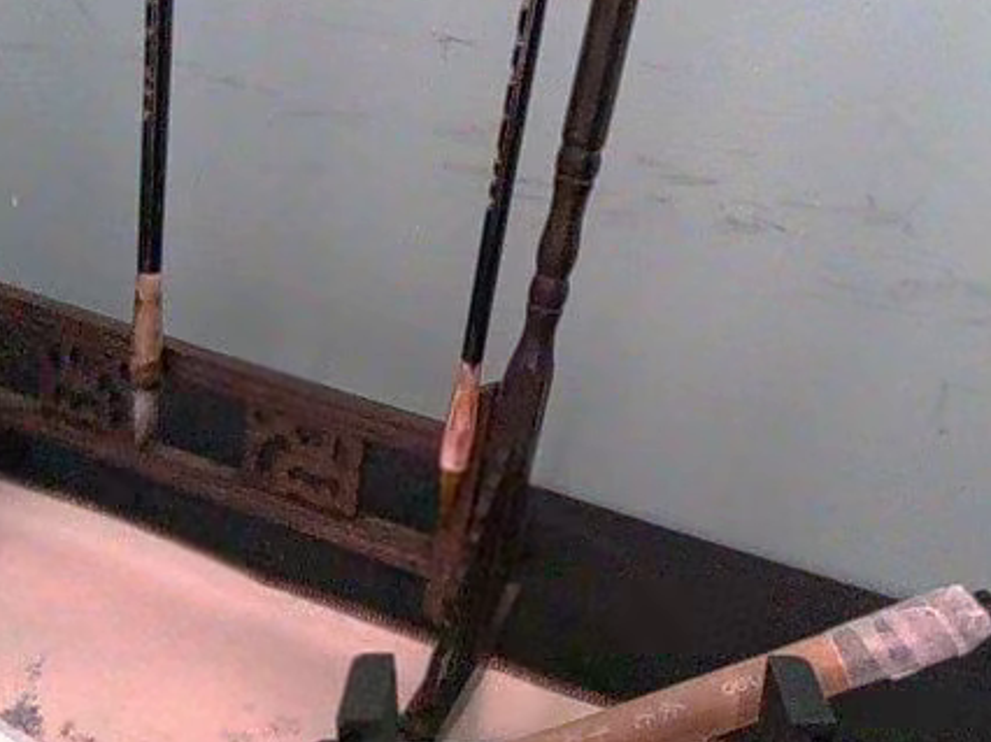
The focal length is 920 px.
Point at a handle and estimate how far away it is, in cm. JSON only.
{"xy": [934, 626], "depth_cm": 19.9}
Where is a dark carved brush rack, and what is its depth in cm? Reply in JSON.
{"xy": [298, 450], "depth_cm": 33.7}
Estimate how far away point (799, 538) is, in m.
0.48
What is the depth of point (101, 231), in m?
0.55
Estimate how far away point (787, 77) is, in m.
0.41
